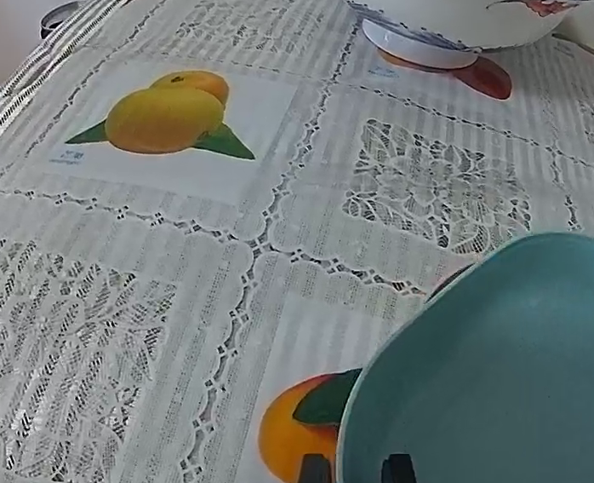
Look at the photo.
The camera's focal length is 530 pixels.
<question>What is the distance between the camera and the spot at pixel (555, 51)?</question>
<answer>Approximately 0.340 m.</answer>
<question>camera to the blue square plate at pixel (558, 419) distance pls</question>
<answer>Approximately 0.131 m.</answer>
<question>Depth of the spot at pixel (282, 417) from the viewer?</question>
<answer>Approximately 0.154 m.</answer>
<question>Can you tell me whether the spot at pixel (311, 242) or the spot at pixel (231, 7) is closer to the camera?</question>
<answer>The spot at pixel (311, 242).</answer>
